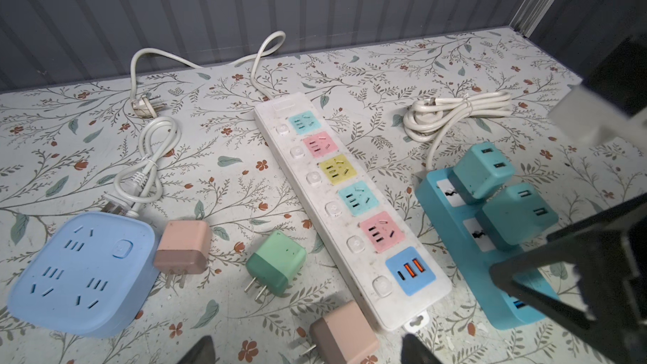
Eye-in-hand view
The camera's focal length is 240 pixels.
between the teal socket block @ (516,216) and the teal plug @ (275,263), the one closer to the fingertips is the teal plug.
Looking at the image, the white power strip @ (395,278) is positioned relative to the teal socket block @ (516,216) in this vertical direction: down.
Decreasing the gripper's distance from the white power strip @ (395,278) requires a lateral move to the right.
